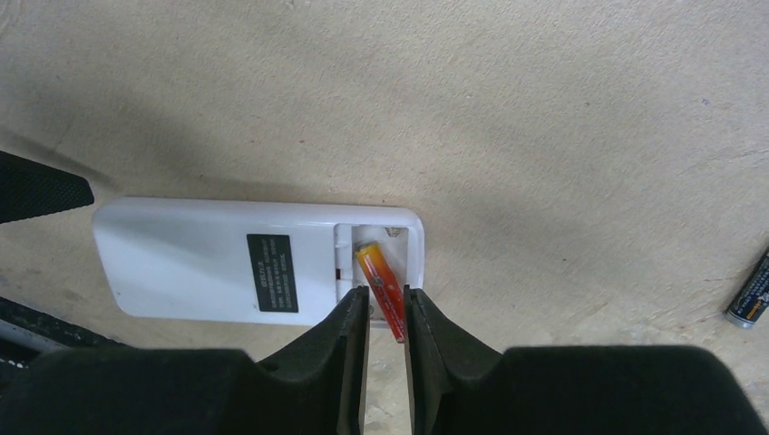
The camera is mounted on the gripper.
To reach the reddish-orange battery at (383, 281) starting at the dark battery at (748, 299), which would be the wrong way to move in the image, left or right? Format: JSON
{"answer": "right"}

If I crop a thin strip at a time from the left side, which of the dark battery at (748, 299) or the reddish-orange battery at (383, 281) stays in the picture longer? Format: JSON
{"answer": "the dark battery"}

